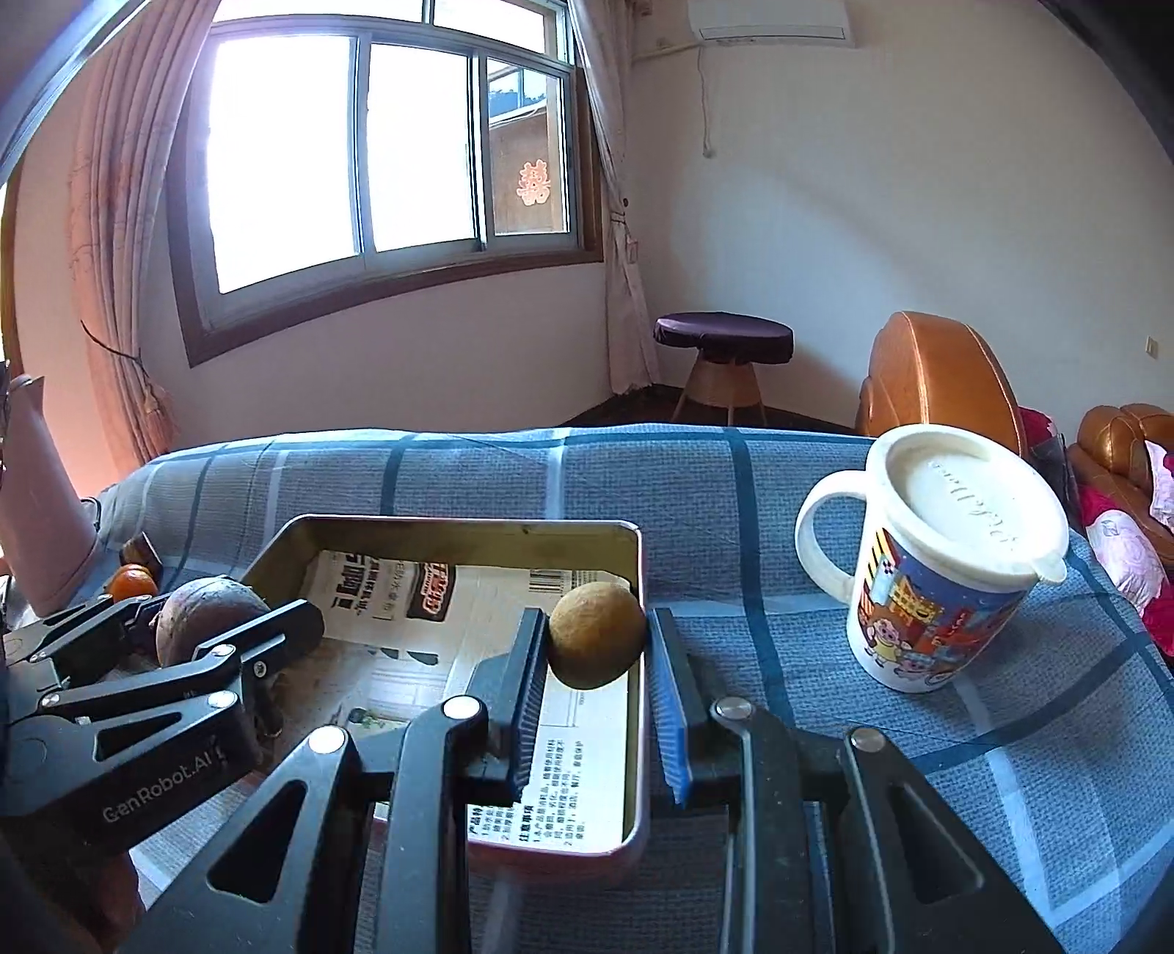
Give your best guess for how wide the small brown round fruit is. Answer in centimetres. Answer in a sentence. That'd be about 2.5 cm.
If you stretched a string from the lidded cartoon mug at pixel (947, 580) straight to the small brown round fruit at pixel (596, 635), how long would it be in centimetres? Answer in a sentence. I'd say 12.1 cm.
